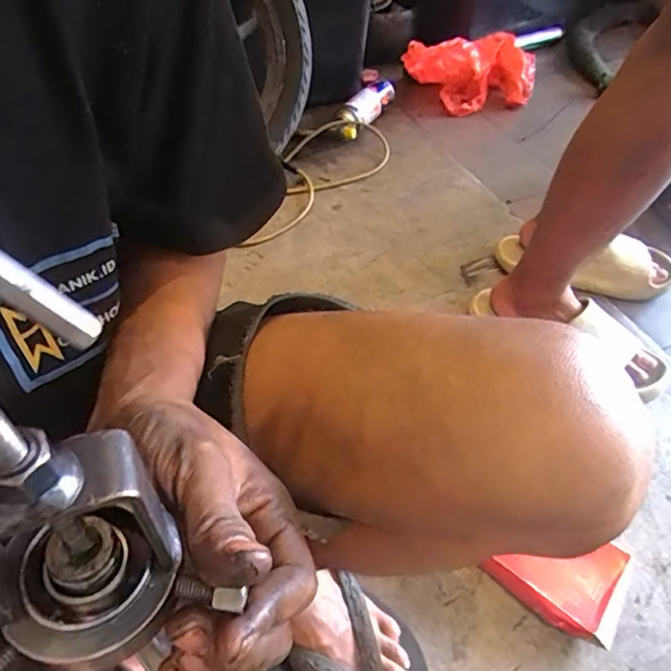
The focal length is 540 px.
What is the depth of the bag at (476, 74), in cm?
129.0
